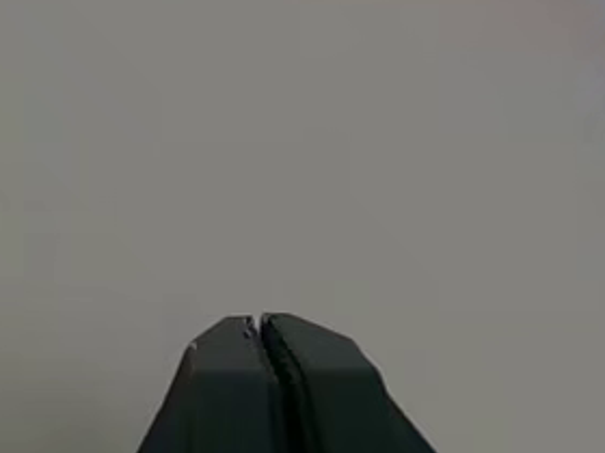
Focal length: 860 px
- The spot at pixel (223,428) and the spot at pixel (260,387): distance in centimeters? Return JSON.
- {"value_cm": 0.6}
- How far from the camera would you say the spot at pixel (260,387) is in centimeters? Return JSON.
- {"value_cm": 7.6}
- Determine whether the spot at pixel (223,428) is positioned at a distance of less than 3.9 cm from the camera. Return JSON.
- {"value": false}
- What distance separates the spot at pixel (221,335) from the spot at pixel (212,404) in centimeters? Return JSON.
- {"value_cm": 1.8}
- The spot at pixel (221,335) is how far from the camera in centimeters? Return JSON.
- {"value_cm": 9.1}
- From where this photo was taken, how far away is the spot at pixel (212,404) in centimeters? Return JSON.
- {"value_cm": 7.3}
